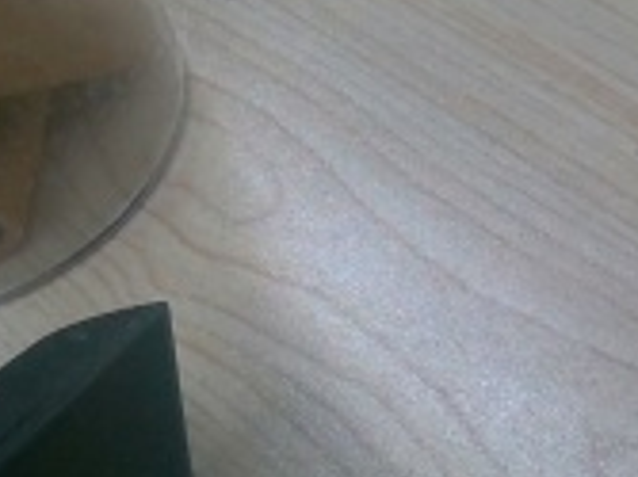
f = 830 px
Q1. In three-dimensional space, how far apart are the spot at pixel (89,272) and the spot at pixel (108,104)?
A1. 0.020 meters.

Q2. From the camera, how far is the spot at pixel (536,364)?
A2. 0.087 meters.

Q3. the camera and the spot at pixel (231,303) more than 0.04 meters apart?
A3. Yes.

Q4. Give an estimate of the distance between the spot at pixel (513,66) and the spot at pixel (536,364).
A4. 0.042 meters.

